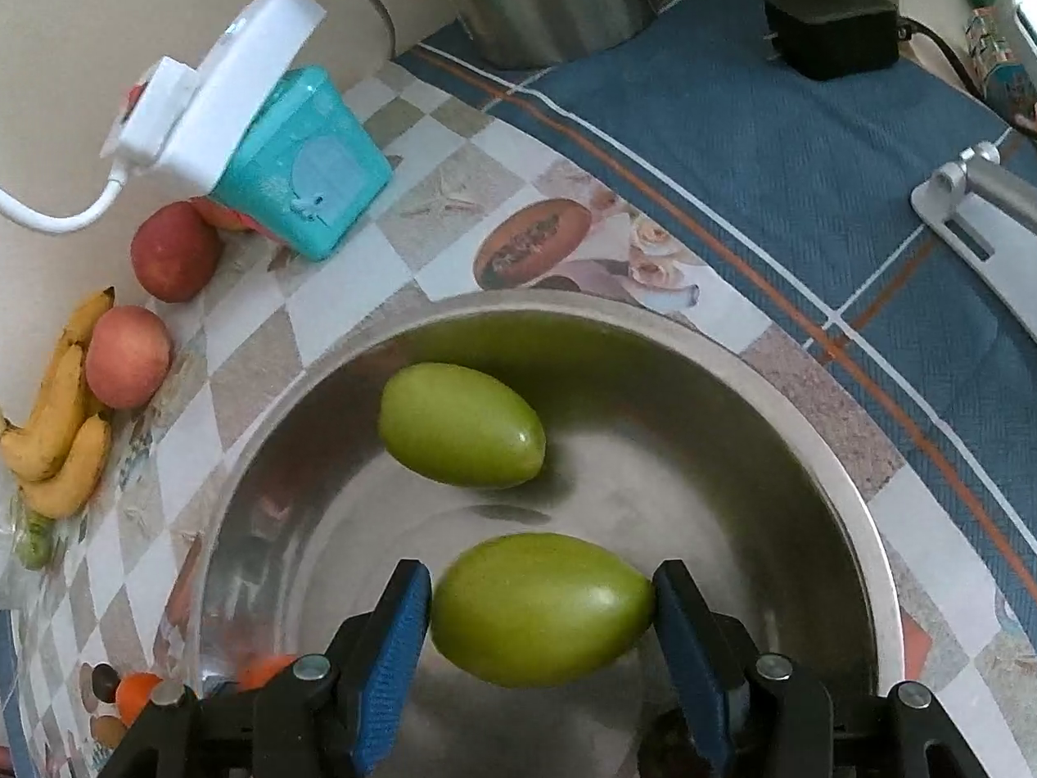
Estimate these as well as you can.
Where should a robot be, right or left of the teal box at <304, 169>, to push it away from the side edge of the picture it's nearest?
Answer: Left
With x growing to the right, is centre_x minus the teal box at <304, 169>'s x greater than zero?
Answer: Yes
